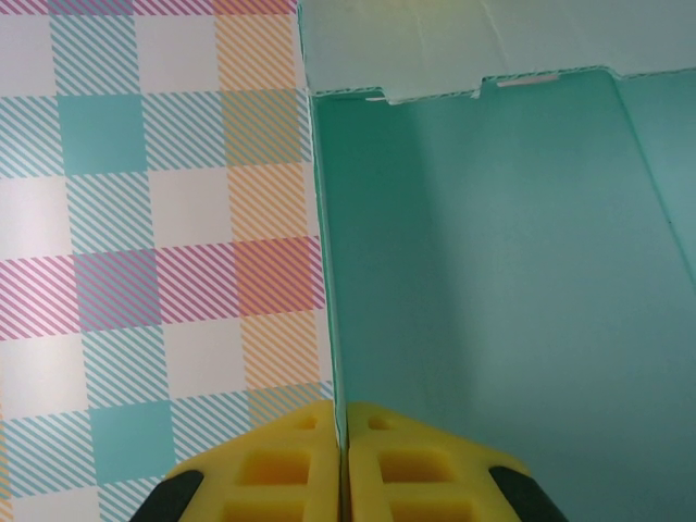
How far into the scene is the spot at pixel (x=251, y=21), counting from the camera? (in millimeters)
It's about 495 mm away.

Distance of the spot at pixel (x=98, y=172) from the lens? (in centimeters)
Estimated at 47.5 cm.

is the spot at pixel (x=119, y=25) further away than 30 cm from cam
yep

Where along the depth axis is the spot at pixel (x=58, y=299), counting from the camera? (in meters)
Around 0.471 m.

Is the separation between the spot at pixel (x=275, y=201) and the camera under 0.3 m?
nope

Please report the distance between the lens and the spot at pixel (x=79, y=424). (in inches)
18.8 in or so.

